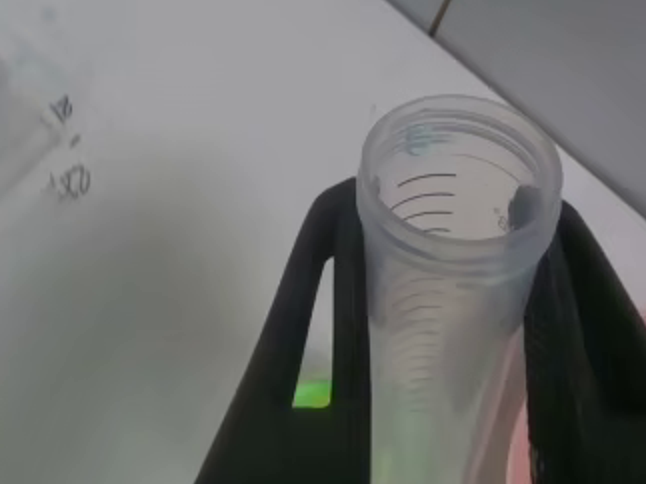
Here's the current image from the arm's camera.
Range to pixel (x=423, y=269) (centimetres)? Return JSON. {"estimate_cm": 10.2}
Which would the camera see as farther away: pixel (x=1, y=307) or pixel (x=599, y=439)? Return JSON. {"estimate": "pixel (x=1, y=307)"}
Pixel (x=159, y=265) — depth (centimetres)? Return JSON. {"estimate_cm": 33.0}
